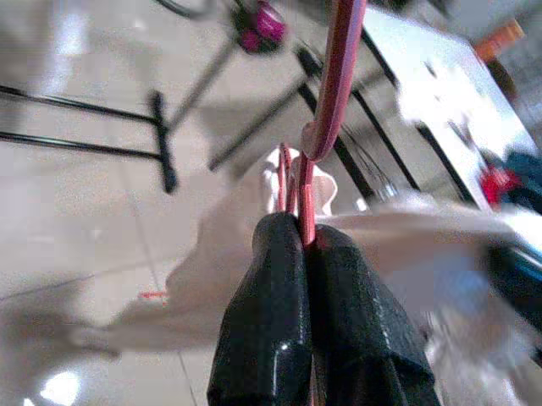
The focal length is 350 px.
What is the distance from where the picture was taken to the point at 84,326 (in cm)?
78.6

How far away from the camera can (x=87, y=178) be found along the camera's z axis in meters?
0.904

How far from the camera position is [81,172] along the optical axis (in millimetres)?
902

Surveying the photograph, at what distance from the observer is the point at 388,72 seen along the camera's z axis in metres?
0.753

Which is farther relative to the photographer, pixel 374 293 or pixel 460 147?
pixel 460 147

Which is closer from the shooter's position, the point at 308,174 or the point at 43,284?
the point at 308,174

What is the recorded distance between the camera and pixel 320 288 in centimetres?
6.9

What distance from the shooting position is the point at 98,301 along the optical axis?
819mm

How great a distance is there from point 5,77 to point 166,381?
34.11 inches

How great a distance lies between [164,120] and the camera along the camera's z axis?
110.5cm

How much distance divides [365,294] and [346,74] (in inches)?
1.64

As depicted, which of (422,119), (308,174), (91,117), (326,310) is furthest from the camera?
(91,117)

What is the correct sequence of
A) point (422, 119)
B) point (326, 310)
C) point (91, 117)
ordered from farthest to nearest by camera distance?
point (91, 117) → point (422, 119) → point (326, 310)

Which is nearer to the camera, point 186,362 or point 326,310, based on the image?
point 326,310

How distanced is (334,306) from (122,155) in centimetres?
104.1

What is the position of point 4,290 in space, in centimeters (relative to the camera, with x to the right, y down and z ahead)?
(-58.1, 19.0, 73.8)

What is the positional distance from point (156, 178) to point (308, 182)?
39.82 inches

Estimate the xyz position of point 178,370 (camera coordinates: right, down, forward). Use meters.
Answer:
(-0.240, 0.423, 0.857)

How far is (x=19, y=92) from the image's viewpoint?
0.863 metres

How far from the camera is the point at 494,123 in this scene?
0.907 meters

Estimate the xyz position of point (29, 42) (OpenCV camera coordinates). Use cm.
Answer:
(-67.4, -44.2, 94.3)

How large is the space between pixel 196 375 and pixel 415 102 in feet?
2.780

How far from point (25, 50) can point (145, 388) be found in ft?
3.094
